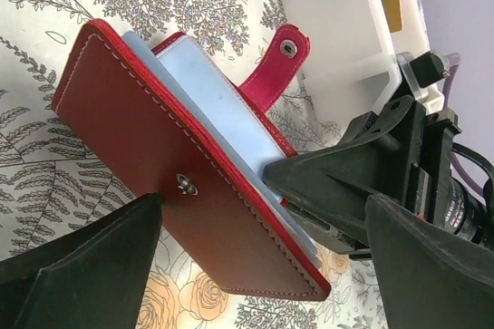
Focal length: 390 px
The card holder at (x=133, y=122) is to the right of the end effector, true?
A) No
B) Yes
A) No
How far ahead of the fingertips is the card holder at (x=133, y=122), measured along the gripper's pointing direction?
6mm.
